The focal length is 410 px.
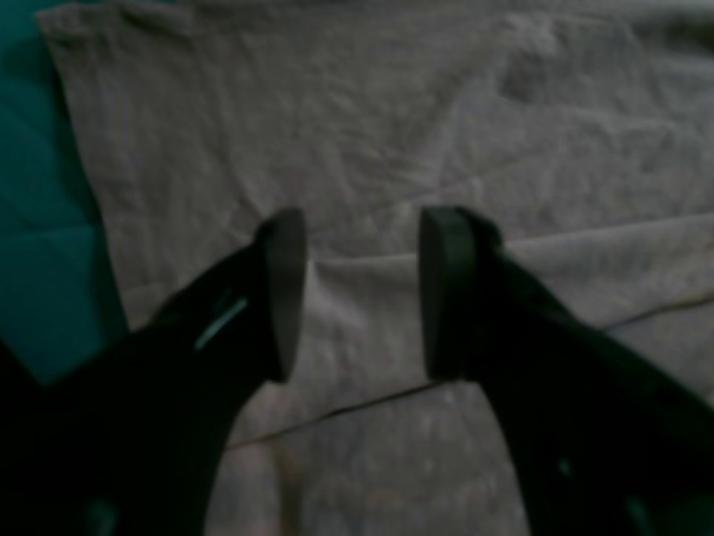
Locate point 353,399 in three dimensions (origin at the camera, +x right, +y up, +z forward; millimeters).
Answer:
(-1, -57, 175)

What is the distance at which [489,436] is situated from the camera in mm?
178

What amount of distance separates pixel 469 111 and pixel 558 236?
7.5cm

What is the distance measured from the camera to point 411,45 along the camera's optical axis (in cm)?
19.9

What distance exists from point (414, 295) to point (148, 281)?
0.383 feet

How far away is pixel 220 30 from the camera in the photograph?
0.19 metres

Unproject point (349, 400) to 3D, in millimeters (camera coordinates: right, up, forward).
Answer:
(-3, -58, 175)

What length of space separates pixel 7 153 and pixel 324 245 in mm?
143

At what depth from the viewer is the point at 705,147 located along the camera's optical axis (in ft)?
0.67

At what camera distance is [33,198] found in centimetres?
18.0

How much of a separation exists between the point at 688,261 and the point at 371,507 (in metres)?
0.19

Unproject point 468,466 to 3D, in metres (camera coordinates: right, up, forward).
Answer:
(0.050, -0.088, 0.175)

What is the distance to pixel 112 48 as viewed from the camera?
0.19 meters

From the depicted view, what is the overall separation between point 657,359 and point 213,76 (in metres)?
0.25

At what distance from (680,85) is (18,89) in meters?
0.32

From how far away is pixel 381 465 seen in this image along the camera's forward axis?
0.566 ft

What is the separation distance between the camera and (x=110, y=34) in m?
0.19

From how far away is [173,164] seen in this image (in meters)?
0.18
